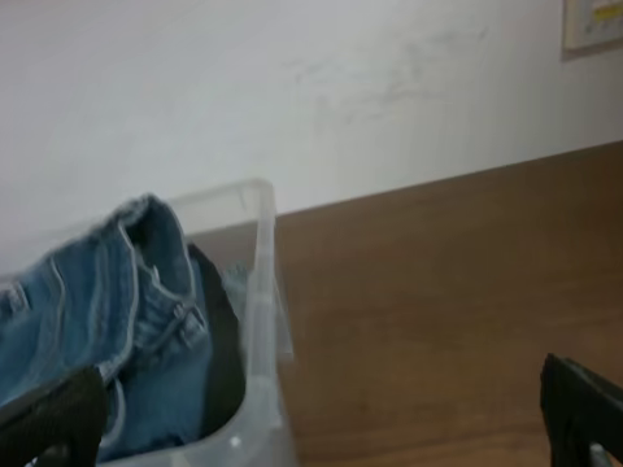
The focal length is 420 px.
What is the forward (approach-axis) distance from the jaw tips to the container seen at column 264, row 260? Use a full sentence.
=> Along the gripper's pointing direction, the container seen at column 264, row 260 lies ahead of the fingertips by 15.2 cm.
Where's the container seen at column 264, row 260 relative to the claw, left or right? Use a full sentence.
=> Measured against the claw, the container seen at column 264, row 260 lies left.
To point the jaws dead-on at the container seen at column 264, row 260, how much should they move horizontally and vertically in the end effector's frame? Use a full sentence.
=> In the end effector's frame, pointing the fingers straight at the container seen at column 264, row 260 calls for a shift of 2.6 cm to the left and 5.0 cm down.
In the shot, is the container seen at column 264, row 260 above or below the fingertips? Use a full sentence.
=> The container seen at column 264, row 260 appears above the fingertips in the shot.
